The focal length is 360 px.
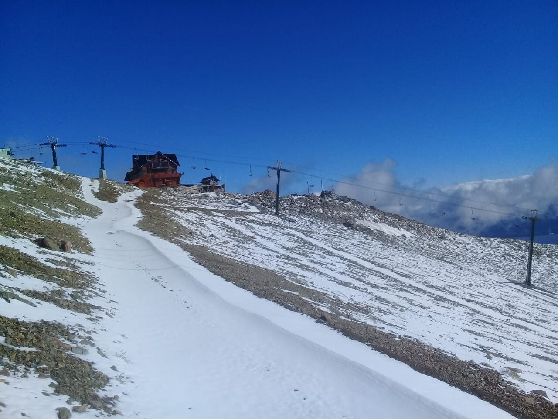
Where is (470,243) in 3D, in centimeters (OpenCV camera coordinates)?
(3130, 552, 5869)

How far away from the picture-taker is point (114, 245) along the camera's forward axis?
64.2ft

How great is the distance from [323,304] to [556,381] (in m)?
8.62

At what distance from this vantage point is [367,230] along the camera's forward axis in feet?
166

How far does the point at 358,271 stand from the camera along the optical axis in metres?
27.6

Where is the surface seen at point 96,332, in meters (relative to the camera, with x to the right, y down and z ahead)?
(-4.59, 3.08, 9.02)

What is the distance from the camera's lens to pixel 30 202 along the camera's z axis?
22.3 metres

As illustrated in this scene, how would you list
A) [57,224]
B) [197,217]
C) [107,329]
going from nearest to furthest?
[107,329] → [57,224] → [197,217]

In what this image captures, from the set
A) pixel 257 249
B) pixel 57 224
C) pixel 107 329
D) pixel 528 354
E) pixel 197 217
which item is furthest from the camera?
pixel 197 217

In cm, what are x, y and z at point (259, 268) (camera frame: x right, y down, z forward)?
(-114, 345, 2111)

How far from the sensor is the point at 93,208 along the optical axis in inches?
1198

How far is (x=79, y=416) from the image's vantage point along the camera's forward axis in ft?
18.3

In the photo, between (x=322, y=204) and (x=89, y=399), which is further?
(x=322, y=204)

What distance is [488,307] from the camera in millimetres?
26609

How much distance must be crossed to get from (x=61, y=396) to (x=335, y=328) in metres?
8.48

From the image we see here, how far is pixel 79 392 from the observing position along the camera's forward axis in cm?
621

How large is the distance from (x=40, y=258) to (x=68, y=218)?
12.0 metres

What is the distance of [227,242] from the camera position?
27766 mm

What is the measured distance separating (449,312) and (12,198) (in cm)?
2688

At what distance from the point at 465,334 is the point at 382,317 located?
4.28 meters

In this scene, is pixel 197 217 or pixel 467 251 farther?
pixel 467 251

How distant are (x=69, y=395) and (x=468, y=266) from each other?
1903 inches

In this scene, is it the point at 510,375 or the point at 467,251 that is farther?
the point at 467,251
